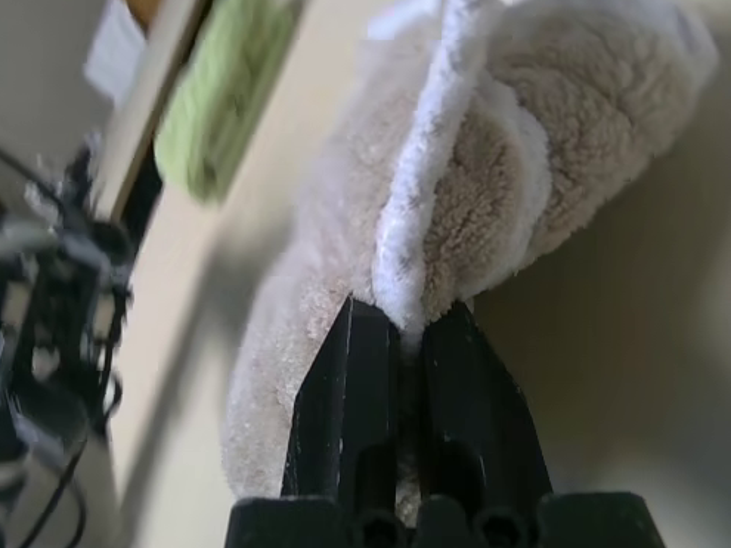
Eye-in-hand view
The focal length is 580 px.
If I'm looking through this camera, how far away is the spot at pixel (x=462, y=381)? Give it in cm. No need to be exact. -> ~9 centimeters
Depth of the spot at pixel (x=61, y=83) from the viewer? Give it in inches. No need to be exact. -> ~90 inches
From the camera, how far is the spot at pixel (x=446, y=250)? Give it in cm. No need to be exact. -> ~11 centimeters
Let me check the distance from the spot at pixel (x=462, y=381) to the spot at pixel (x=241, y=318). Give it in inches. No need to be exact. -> ~11 inches
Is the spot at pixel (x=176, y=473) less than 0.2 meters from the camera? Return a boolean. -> false
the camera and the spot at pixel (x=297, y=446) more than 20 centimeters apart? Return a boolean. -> false
